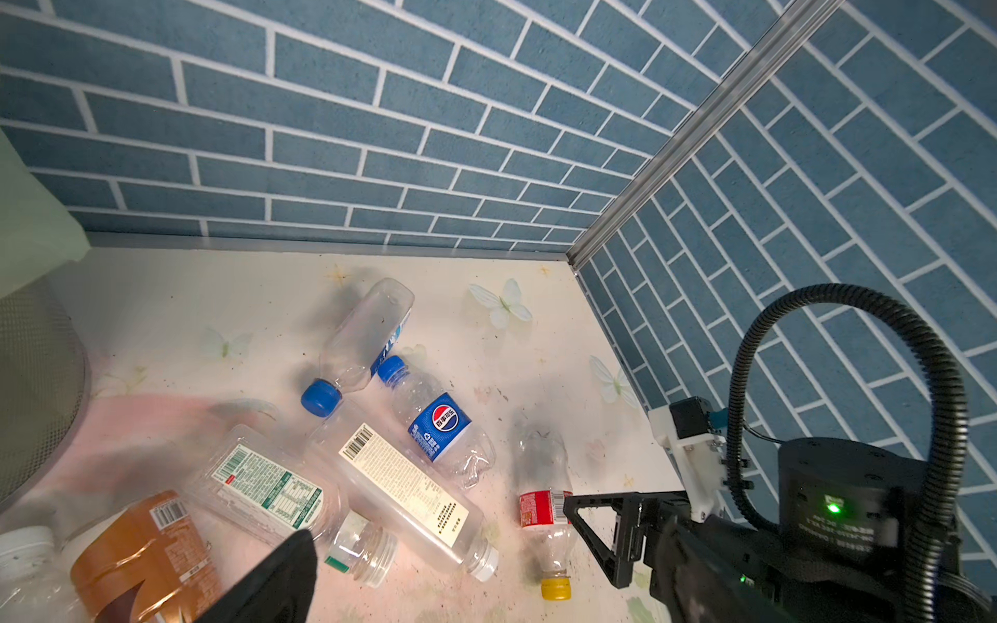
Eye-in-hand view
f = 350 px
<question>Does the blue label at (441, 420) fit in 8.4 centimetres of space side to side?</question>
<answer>yes</answer>
